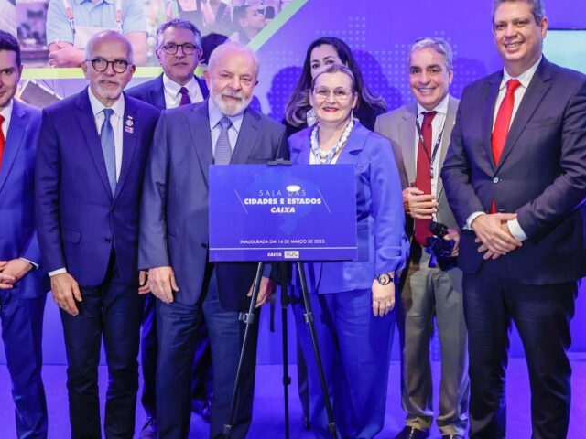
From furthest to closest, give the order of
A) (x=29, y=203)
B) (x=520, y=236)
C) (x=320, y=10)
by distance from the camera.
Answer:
(x=320, y=10), (x=29, y=203), (x=520, y=236)

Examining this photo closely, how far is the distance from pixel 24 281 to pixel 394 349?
3272 millimetres

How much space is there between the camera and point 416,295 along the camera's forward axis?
376 centimetres

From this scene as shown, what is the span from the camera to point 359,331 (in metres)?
3.25

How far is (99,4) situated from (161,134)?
2525 mm

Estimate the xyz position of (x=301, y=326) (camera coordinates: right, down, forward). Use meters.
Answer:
(0.05, 0.57, 3.39)

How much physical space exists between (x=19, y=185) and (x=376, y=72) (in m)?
2.97

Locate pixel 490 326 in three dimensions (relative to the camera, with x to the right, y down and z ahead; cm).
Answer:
(96, 52, 309)

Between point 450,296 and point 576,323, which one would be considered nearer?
point 450,296

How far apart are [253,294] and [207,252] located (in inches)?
13.6

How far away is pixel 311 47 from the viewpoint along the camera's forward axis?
4331 mm

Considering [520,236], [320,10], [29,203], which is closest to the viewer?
[520,236]

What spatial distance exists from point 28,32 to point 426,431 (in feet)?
14.1

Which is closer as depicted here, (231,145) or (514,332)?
(231,145)

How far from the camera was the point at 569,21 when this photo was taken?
5081 mm

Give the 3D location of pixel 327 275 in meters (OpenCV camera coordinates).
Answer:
(0.17, 0.28, 3.23)

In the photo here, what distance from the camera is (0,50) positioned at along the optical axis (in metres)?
3.40

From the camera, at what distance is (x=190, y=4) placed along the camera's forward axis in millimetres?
5200

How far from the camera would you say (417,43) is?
12.5ft

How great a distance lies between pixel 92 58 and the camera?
328cm

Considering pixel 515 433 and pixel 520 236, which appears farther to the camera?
pixel 515 433

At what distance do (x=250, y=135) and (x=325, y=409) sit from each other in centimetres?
146

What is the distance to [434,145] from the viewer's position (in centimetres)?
371
